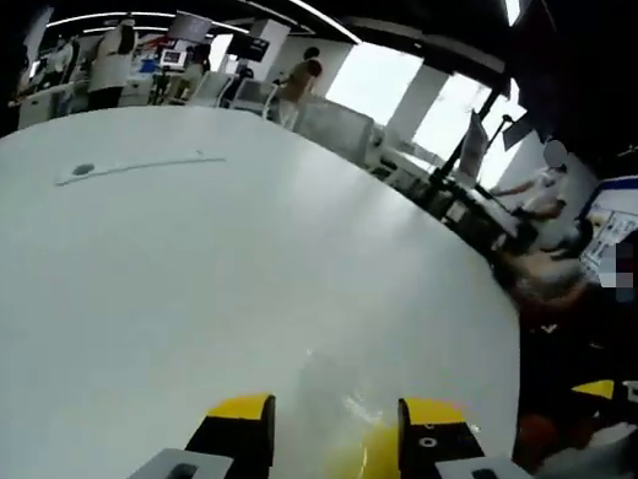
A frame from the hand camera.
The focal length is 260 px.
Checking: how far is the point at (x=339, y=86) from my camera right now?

464.0 cm.

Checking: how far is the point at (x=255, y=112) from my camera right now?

279.1 cm.

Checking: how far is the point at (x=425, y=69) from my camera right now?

373.5 cm.

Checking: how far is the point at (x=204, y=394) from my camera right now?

12.0 cm.

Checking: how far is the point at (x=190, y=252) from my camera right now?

21.3 cm.

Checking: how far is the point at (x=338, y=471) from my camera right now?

10.4 cm.

